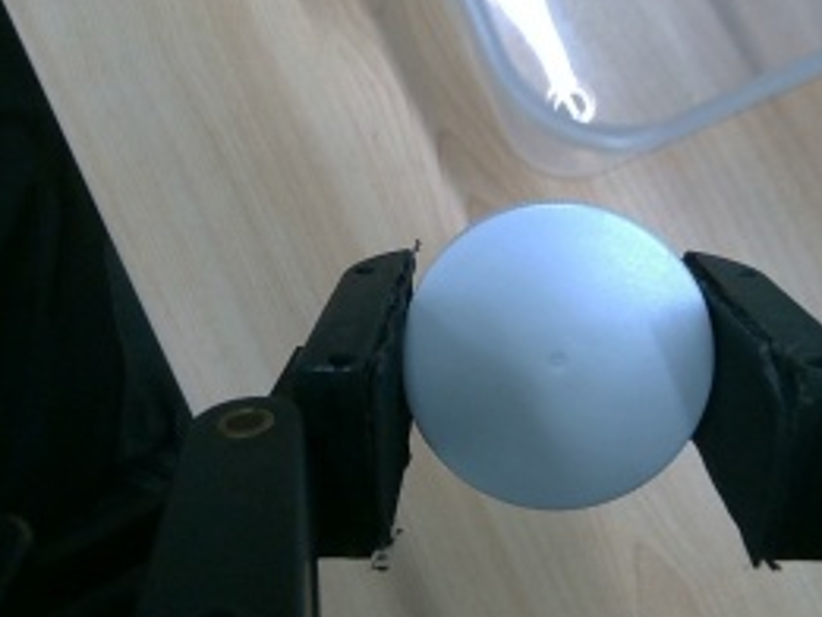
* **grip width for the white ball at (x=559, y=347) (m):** 0.038
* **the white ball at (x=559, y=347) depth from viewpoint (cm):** 8.2
